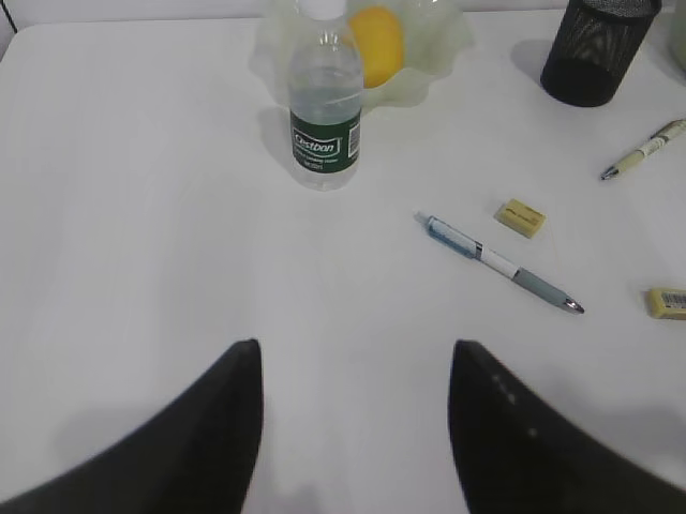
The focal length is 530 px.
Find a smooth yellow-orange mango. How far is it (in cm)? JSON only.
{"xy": [375, 26], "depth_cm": 53.3}
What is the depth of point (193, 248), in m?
0.430
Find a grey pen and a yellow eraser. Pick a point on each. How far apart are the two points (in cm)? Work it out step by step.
Grey pen: pixel (436, 229), depth: about 44.1 cm
Yellow eraser: pixel (516, 214), depth: about 44.7 cm
Difference across the image: about 6.9 cm
Depth difference = 44.7 - 44.1 = 0.6 cm
Total distance = sqrt(difference across the image^2 + depth difference^2) = sqrt(6.9^2 + 0.6^2) = 6.9 cm
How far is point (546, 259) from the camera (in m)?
0.432
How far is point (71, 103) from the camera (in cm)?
53.7
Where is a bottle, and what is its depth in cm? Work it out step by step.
Pixel: (325, 72)
Opposite edges: (289, 95), (361, 95)
Span in pixels = 361 - 289 = 72 px
Real span: about 5.5 cm
Distance = focal length * real span / span in pixels = 530 * 5.5 / 72 = 40.5 cm
